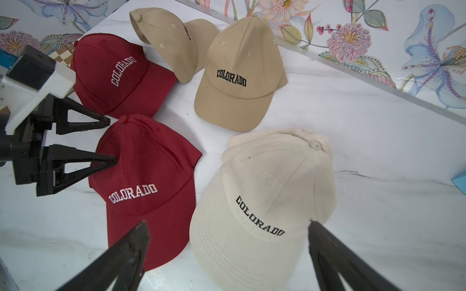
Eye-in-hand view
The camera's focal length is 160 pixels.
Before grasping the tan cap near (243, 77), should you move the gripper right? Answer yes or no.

yes

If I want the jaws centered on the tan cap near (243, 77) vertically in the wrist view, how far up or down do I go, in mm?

45 up

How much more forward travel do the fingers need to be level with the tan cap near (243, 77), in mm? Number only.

295

